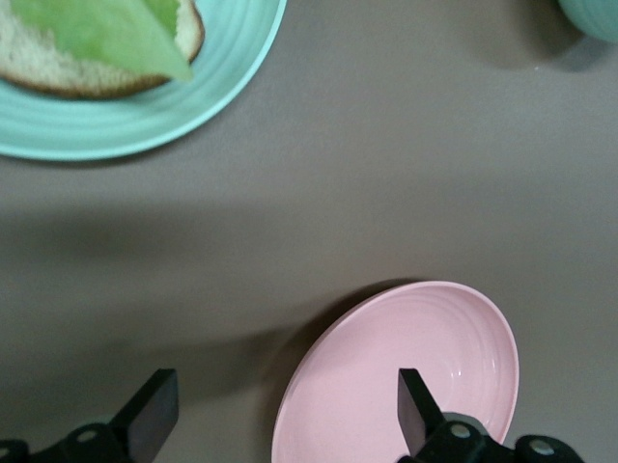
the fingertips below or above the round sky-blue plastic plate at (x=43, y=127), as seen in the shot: Below
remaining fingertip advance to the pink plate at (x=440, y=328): 10.9 cm
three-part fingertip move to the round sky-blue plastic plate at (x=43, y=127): 10.4 cm to the left, 10.9 cm up, 0.3 cm forward
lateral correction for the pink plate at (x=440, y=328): Right
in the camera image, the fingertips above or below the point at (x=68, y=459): Above
